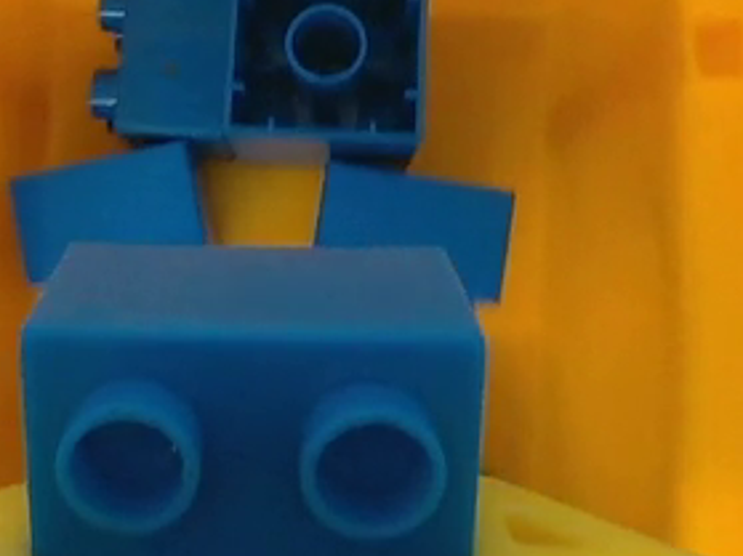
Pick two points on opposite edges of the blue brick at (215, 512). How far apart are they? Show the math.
True size ≈ 3.0 cm
Opposite edges: (30, 512), (475, 512)
Size in the image = 475 - 30 = 445 px
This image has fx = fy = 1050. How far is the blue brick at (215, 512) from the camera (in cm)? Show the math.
Depth = focal length × true size / size in the image = 1050 × 3.0 / 445 = 7.1 cm
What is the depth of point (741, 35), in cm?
13.0
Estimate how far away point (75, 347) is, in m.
0.07
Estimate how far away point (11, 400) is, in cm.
19.3
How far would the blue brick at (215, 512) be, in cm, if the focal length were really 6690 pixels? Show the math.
Depth = focal length × true size / size in the image = 6690 × 3.0 / 445 = 45.1 cm
